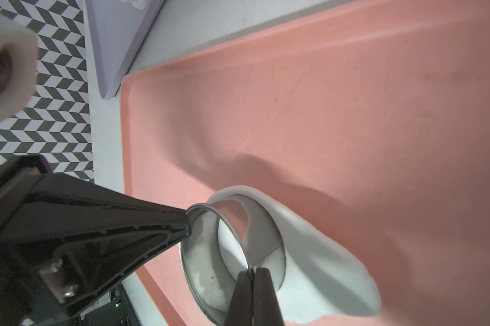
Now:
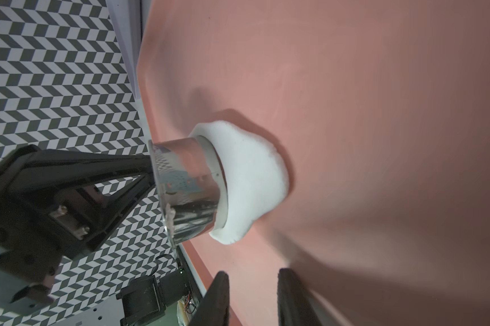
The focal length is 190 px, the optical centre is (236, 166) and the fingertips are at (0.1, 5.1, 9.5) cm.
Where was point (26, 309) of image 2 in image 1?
out of view
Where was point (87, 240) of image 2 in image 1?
[69, 304]
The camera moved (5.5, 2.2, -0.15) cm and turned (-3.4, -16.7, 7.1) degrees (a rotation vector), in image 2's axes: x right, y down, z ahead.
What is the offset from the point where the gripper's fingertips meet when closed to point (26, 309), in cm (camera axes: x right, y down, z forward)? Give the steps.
Match in image 1: out of view, so can't triangulate
Depth by eye: about 12.3 cm
Right of the camera: about -13.7 cm
Down from the camera: about 8.6 cm
Offset = (right, down, depth) - fingertips = (-13.7, 8.6, 12.3) - (0.1, 5.1, 9.5) = (-13.8, 3.5, 2.8) cm
Between the fingers? no
